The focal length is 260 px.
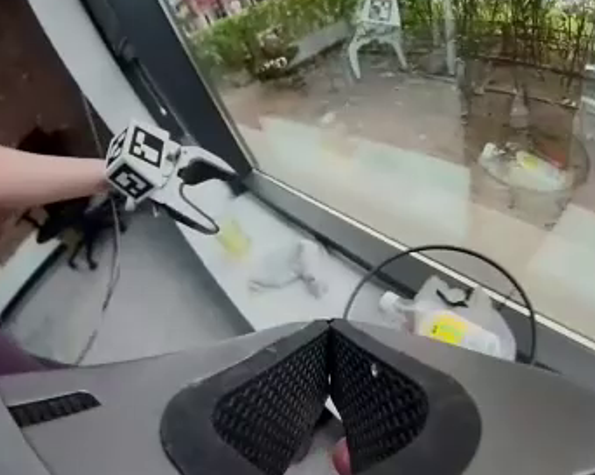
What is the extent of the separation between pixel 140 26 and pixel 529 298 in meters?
1.05

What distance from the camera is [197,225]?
39.0 centimetres

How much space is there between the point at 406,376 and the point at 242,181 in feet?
2.95

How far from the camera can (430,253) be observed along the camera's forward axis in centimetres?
50.1

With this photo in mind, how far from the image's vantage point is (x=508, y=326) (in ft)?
1.22

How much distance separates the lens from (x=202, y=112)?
27.72 inches

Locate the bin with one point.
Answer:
(454, 308)

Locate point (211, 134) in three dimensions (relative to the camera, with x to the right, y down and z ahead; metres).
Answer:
(-0.273, -0.311, 0.760)

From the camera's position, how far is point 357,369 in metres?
0.09

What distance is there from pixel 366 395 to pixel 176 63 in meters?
0.80

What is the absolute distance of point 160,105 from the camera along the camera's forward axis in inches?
48.38

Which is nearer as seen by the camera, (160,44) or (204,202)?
(160,44)

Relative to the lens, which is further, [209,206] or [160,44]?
[209,206]

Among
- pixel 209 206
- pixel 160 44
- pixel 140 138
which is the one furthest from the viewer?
pixel 209 206

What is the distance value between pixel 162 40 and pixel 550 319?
3.447 ft

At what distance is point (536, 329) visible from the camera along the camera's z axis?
13.44 inches

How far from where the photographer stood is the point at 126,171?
1.079 feet

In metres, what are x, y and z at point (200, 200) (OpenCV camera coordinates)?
(-0.384, -0.137, 1.010)
